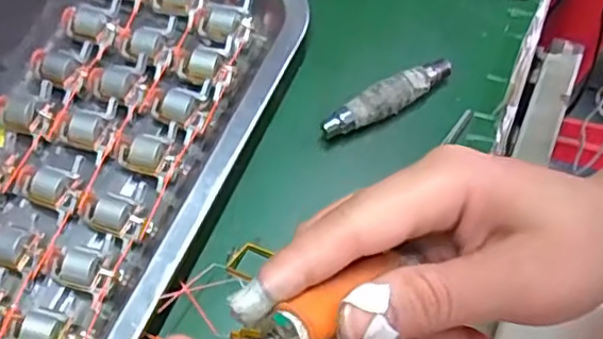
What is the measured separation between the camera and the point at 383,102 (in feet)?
1.01

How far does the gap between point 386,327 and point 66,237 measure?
17.2 centimetres

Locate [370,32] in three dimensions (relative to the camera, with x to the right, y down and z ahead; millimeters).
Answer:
(36, -72, 349)

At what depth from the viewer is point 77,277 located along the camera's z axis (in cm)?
26.8

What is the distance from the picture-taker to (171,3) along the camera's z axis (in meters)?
0.35

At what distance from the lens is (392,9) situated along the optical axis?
35.6cm

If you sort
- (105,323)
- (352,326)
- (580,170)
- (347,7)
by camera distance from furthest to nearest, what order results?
(580,170) → (347,7) → (105,323) → (352,326)

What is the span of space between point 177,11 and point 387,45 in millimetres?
116

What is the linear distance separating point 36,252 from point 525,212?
200mm

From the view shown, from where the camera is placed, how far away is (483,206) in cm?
19.4

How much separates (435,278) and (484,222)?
0.079ft

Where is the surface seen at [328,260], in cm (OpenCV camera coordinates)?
(0.8, 2.7, 18.6)

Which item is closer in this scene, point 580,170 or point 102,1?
point 102,1

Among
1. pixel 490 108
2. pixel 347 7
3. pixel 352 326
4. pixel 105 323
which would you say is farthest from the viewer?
pixel 347 7

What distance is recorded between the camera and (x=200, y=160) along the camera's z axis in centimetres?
31.8

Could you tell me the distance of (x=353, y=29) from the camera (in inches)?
13.78

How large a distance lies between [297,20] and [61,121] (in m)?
0.13

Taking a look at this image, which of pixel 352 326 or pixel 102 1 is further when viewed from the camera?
pixel 102 1

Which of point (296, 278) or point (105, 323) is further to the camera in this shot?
point (105, 323)

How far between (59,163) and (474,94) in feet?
0.70

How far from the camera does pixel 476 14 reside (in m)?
0.35

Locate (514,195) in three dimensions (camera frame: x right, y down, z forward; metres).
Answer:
(0.063, 0.008, 0.195)

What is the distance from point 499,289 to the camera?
184 mm
